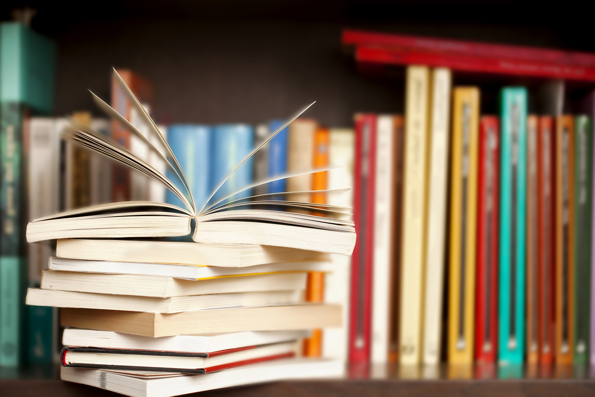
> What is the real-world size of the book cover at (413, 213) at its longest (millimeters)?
Maybe 250 mm.
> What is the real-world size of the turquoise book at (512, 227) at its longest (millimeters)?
Maybe 232 mm.
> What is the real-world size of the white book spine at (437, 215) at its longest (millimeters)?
Maybe 247 mm.
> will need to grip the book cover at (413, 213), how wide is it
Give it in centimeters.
I'd put it at 1.8 cm.
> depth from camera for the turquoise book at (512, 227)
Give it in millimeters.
The depth is 625 mm.
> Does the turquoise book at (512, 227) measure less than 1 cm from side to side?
No
